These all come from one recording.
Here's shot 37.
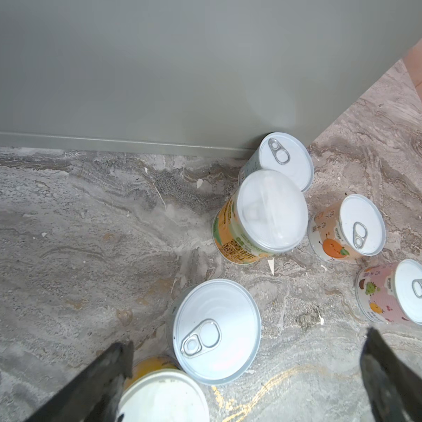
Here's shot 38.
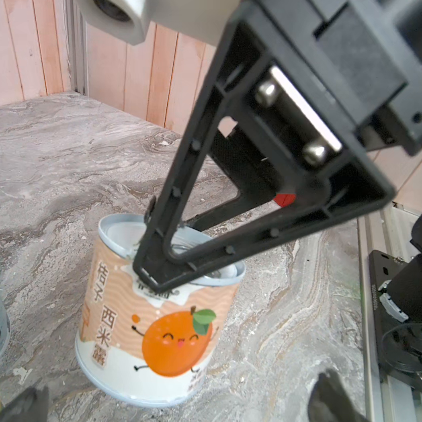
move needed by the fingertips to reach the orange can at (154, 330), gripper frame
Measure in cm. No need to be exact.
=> left by 1 cm; up by 1 cm; forward by 2 cm
